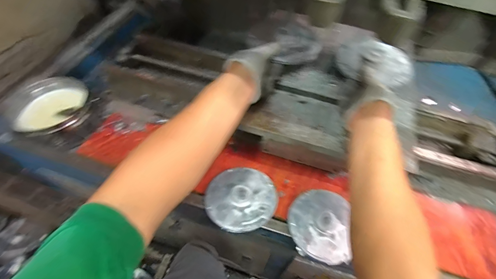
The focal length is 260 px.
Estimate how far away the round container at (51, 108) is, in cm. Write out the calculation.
Endpoints: (4, 116), (89, 92)
True size ≈ 20.2 cm
Size in pixels = √((89 − 4)² + (116 − 92)²) = 88 px
Distance = focal length × true size ÷ size in pixels = 260 × 20.2 ÷ 88 = 59.7 cm
